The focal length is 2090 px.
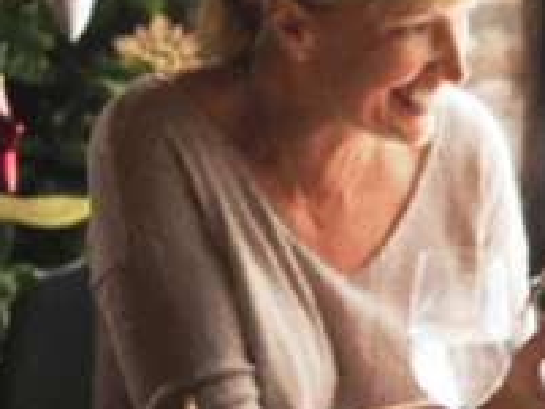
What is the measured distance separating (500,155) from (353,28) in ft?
1.15

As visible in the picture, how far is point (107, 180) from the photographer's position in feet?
7.92

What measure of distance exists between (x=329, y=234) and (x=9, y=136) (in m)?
1.31

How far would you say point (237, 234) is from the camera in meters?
2.38

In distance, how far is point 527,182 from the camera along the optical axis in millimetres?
4379

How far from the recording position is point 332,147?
2.44 meters

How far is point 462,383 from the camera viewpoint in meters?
1.86

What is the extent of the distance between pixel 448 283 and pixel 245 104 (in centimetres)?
66

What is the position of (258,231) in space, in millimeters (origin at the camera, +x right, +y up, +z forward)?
(-14, -31, 2392)

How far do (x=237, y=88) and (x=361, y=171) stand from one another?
176 millimetres

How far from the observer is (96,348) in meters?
2.51

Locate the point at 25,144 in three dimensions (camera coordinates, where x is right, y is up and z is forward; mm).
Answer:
(-439, 108, 3871)

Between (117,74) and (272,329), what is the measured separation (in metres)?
1.55

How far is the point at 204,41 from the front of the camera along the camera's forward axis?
2537mm

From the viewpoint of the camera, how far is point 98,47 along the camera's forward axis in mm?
3879

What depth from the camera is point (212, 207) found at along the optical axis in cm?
238

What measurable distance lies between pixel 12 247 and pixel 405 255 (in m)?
1.53

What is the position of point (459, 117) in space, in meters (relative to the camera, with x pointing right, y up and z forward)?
(0.23, 0.11, 2.56)
